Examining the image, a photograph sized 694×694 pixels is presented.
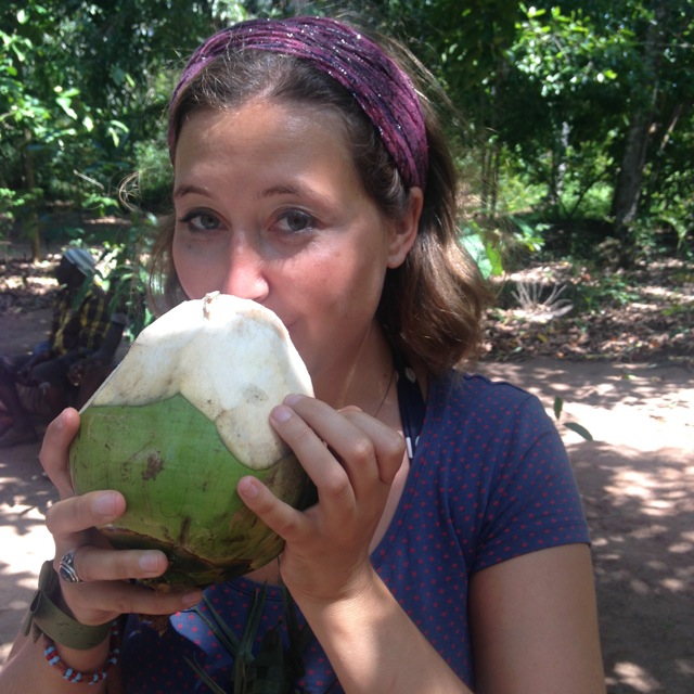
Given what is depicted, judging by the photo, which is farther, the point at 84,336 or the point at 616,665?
the point at 84,336

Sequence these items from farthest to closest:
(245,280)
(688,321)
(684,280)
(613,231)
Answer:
(613,231) → (684,280) → (688,321) → (245,280)

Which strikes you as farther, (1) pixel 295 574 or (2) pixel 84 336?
(2) pixel 84 336

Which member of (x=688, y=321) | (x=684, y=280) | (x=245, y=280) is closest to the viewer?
(x=245, y=280)

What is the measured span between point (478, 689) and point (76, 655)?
62 cm

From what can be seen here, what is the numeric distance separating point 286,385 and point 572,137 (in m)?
13.5

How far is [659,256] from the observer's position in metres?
11.8

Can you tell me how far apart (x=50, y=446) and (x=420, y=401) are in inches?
27.9

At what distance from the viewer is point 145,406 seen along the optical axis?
99 centimetres

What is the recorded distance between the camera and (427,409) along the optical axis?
149cm

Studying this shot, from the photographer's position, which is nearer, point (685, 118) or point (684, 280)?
point (684, 280)

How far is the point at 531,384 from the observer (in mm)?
6684

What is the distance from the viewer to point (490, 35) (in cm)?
394

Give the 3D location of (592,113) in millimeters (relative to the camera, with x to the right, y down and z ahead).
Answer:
(3846, -3660, 12547)

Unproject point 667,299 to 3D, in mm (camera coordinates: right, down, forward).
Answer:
(3696, -544, 9242)

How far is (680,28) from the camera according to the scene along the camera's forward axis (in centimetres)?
1088

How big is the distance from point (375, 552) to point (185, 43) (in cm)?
490

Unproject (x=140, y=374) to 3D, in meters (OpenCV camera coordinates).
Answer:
(-0.27, 0.04, 1.04)

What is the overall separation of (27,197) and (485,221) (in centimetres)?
495

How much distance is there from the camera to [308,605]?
108cm

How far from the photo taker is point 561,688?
1184mm

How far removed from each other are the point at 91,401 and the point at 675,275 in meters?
10.5

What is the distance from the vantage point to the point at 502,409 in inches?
56.8
